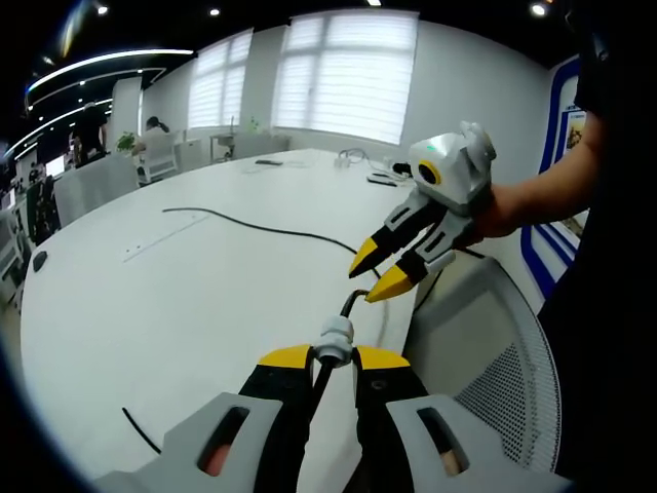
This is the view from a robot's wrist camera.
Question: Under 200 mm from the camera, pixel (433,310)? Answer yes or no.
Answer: No

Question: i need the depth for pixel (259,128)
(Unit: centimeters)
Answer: 276.9 cm

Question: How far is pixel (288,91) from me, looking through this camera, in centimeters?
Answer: 234.4 cm

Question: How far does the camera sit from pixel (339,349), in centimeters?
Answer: 10.9 cm

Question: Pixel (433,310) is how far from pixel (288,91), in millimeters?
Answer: 3098 mm

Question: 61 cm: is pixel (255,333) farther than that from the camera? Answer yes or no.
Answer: No

